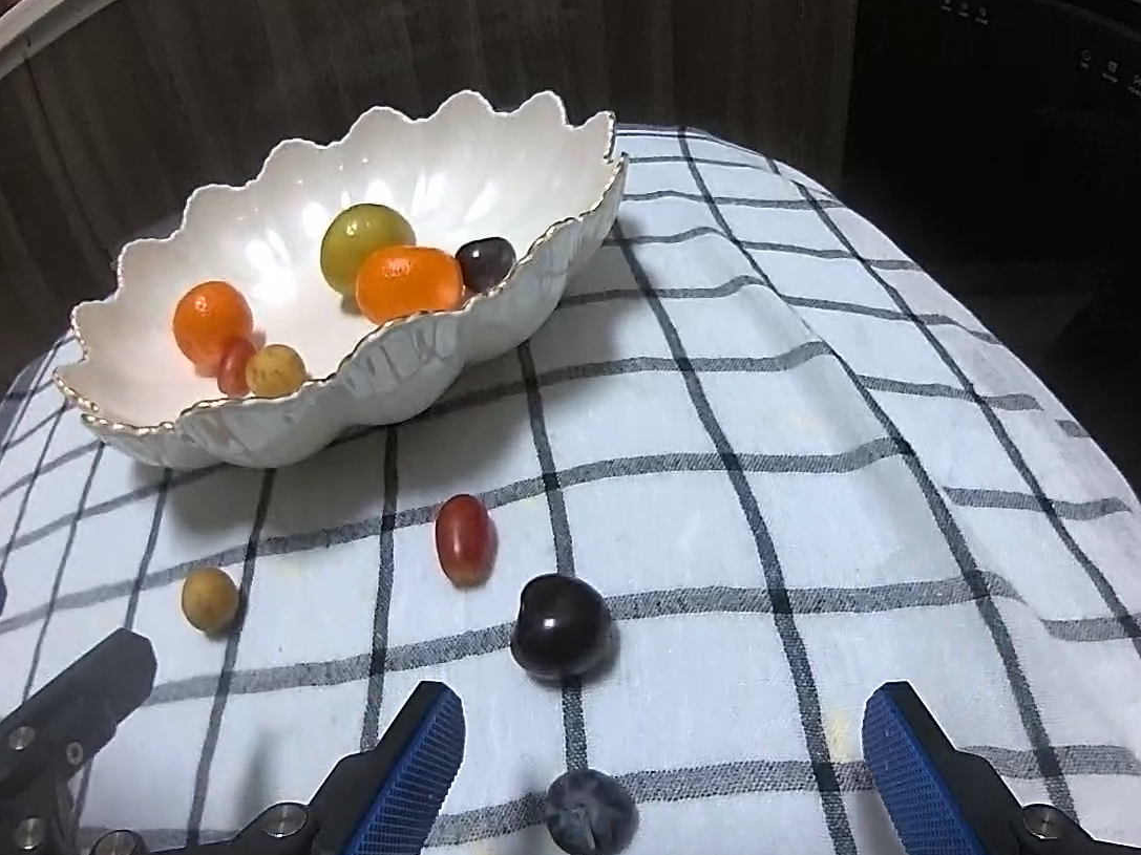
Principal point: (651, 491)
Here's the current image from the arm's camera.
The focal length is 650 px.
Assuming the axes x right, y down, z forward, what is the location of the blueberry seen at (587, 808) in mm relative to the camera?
(-17, 68, 137)
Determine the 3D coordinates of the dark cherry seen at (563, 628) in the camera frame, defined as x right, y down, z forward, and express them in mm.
(-25, 29, 160)
